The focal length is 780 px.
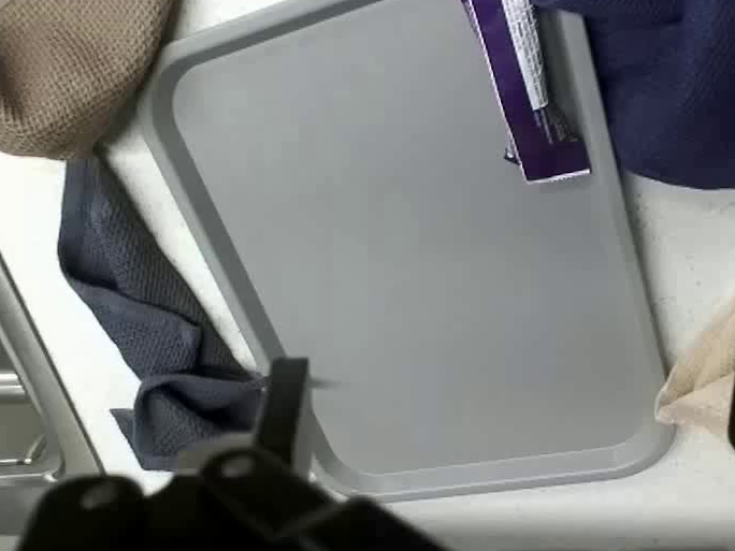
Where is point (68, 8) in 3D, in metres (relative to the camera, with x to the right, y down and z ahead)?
(-0.196, -0.175, 0.520)

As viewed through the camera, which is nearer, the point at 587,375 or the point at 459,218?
the point at 459,218

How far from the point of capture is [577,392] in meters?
0.598

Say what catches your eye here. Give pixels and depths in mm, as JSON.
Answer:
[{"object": "grey tray", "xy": [369, 241], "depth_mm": 574}, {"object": "brown cloth", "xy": [66, 35], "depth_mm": 518}, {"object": "purple packet", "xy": [522, 68], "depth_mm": 459}, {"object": "dark grey cloth", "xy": [141, 295], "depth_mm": 617}]

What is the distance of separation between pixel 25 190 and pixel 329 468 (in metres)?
0.340

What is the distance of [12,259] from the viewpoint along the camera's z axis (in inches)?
26.20

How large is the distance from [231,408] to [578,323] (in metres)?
0.291

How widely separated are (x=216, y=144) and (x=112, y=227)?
10.5 centimetres

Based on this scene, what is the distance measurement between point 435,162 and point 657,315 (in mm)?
192

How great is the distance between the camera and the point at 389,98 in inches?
20.40

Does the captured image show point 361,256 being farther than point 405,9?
Yes

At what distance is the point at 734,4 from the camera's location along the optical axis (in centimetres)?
40.0

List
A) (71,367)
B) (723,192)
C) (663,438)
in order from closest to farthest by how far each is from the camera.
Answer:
(723,192), (663,438), (71,367)

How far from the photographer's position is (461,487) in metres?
0.655

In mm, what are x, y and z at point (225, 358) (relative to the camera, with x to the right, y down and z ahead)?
(-119, 69, 653)

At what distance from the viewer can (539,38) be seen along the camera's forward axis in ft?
1.512

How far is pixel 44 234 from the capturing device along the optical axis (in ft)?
2.113

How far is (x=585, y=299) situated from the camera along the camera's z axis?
558mm
